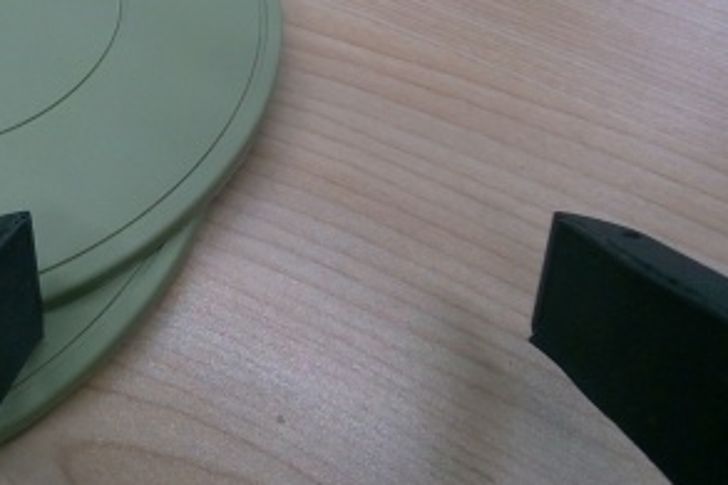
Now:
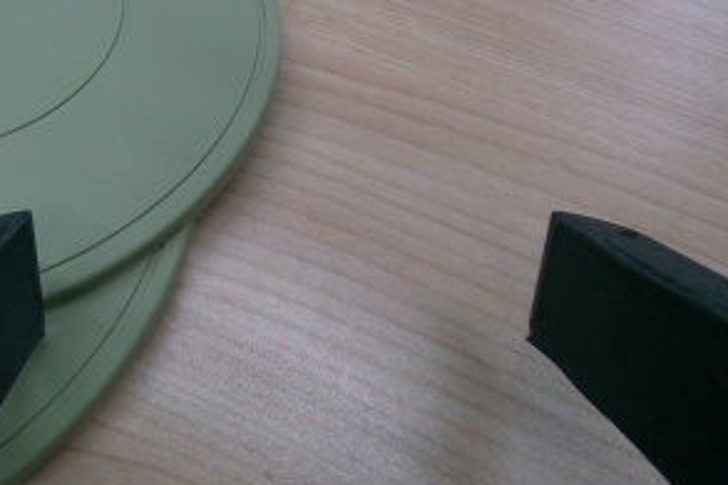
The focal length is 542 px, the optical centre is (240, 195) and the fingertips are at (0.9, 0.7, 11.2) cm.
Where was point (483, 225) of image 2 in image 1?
[497, 195]
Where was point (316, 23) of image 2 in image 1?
out of view
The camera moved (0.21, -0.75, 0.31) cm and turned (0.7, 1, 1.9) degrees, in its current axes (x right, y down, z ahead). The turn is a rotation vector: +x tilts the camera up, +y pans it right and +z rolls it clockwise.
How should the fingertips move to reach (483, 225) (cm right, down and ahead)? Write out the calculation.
In image 1: (497, 195)
Lens distortion: small
With the camera's turn undone = (497, 195) rotated by (-0.7, -1, -1.9) degrees = (485, 193)
Shift in y = 193 - 225 = -32 px
Pixels from centre = 193 - 195 = -2 px
Depth = (focal length * move down - pixels from centre * move ahead) / shift = (542 * (-0.75) - (-2) * 0.31) / (-32) = (-406.5 - (-0.62)) / (-32) = -405.88 / (-32) = 12.7 cm
Right of the camera = (x - centre x) * depth / focal length = (483 - 240) * 12.7 / 542 = 5.7 cm
Down from the camera = (y - centre y) * depth / focal length = (225 - 195) * 12.7 / 542 = 0.7 cm
Offset = (right, down, depth) - fingertips = (5.7, 0.7, 12.7) - (0.9, 0.7, 11.2) = (4.8, 0.0, 1.5) cm
Between the fingers? maybe
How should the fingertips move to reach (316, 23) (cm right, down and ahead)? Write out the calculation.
In image 1: out of view, so can't triangulate
Depth by eye ≈ 15.7 cm
Right of the camera = (x - centre x) * depth / focal length = (316 - 240) * 15.7 / 542 = 2.2 cm
Down from the camera = (y - centre y) * depth / focal length = (23 - 195) * 15.7 / 542 = -5.0 cm
Offset = (right, down, depth) - fingertips = (2.2, -5.0, 15.7) - (0.9, 0.7, 11.2) = (1.3, -5.7, 4.5) cm
Between the fingers? no
